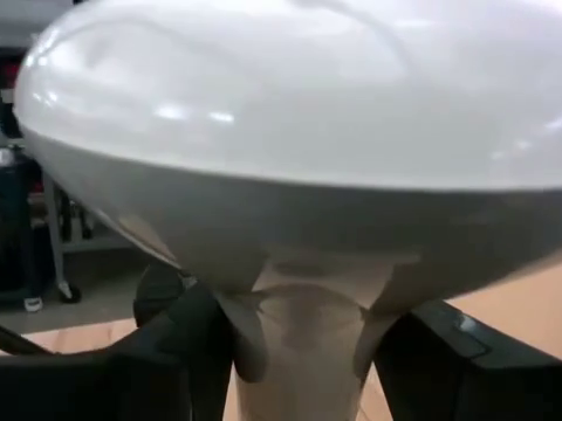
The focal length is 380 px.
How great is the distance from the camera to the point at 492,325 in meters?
0.767

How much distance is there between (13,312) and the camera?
6.510 feet

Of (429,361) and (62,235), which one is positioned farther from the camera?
(62,235)

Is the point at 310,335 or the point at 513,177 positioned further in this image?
the point at 310,335

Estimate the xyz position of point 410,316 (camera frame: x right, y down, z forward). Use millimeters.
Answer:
(26, 21, 78)

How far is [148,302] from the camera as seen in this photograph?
56.9 cm

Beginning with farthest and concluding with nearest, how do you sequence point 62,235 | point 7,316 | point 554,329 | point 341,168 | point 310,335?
point 62,235, point 7,316, point 554,329, point 310,335, point 341,168

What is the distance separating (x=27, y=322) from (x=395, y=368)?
92.49 inches

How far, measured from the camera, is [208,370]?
0.225 ft

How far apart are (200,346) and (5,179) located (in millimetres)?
2309

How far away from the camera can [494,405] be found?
54mm

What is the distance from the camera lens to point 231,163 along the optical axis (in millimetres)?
52

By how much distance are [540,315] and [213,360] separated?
3.127 feet

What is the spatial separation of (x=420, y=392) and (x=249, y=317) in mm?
36

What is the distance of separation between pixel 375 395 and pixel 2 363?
0.632 meters

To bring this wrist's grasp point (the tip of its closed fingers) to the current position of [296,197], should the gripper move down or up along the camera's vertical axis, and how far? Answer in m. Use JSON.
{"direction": "up", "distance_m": 0.021}

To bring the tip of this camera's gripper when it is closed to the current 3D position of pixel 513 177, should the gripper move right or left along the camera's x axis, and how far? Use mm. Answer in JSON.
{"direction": "right", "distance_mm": 26}

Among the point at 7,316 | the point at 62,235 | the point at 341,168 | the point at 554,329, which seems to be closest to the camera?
the point at 341,168

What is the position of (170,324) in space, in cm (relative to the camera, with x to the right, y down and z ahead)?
(-2.0, 2.1, 6.7)

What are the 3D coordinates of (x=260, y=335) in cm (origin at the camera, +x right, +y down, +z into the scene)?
(-0.4, 2.5, 7.6)

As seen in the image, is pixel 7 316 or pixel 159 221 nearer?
pixel 159 221

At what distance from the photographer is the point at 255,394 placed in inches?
3.41

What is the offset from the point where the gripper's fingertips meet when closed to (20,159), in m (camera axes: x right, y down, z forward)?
(-1.412, -0.294, 1.854)

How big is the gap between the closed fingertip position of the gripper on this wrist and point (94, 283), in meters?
2.518

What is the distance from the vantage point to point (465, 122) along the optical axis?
0.177ft

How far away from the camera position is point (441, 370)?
66mm
